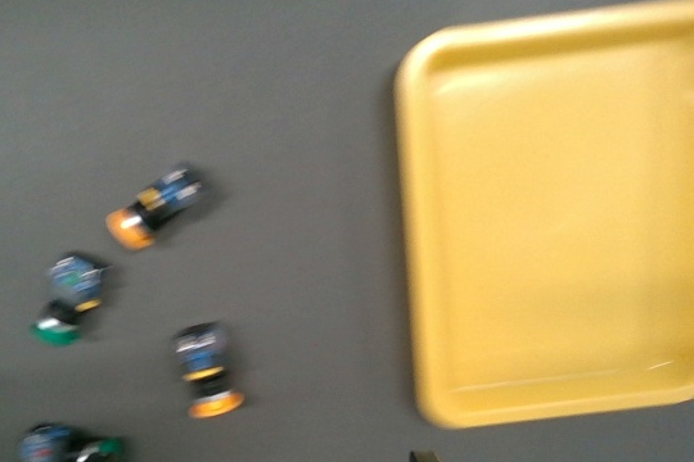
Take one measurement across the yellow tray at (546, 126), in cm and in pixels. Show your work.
Real span ~ 33.6 cm
Opposite edges: (542, 17), (570, 414)
Span in pixels = sqrt((570 - 542)**2 + (414 - 17)**2) = 398 px
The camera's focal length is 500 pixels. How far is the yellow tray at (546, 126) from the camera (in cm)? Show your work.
Depth = focal length * real span / span in pixels = 500 * 33.6 / 398 = 42.2 cm
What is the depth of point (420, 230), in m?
0.411
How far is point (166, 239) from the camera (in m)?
0.442
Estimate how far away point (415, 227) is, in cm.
41.2
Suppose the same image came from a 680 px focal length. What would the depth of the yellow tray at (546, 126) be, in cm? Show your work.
Depth = focal length * real span / span in pixels = 680 * 33.6 / 398 = 57.4 cm
